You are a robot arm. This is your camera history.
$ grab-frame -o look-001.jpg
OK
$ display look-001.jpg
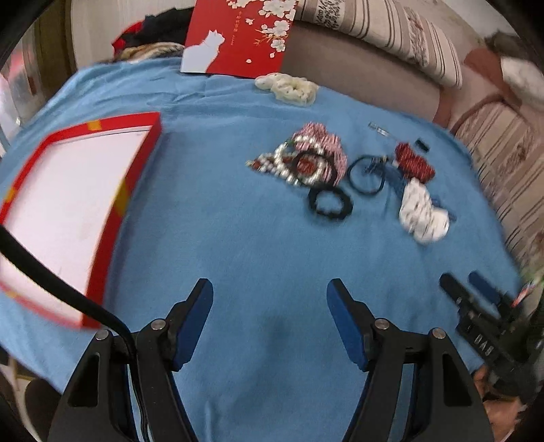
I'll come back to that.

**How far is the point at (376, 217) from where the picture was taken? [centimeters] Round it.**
24 centimetres

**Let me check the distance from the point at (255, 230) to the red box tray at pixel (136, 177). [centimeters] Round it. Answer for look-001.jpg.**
14 centimetres

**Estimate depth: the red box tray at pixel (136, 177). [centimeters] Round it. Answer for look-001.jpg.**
19 centimetres

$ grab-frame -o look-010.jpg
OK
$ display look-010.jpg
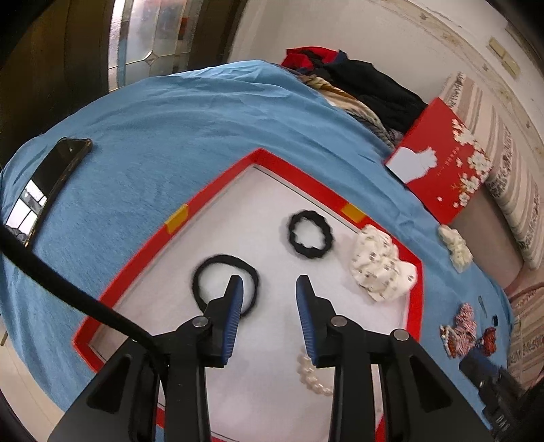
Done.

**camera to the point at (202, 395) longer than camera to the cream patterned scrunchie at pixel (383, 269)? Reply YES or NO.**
NO

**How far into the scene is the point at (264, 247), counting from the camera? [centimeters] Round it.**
19 centimetres

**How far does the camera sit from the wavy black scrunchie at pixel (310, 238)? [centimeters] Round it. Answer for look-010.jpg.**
21 centimetres

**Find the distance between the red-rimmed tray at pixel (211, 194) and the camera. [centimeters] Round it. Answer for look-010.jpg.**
19 centimetres

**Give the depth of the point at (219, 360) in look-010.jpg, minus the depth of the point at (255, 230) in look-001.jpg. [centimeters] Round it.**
-14 centimetres

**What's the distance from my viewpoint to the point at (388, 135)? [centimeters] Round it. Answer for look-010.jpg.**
47 centimetres

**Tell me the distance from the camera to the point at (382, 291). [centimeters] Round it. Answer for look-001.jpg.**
18 centimetres

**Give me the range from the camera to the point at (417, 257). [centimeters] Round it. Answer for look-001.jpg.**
22 centimetres

